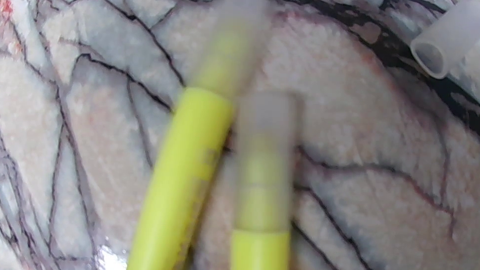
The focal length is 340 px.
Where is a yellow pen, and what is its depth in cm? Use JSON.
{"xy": [201, 121], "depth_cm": 8.1}
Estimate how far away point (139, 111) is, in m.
0.095
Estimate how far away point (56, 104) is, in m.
0.096
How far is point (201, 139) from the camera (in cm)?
8.2
